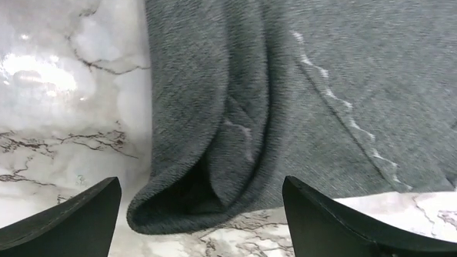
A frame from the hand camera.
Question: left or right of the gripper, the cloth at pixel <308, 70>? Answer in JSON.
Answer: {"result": "right"}

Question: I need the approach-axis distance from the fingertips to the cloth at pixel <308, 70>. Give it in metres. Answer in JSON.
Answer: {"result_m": 0.048}

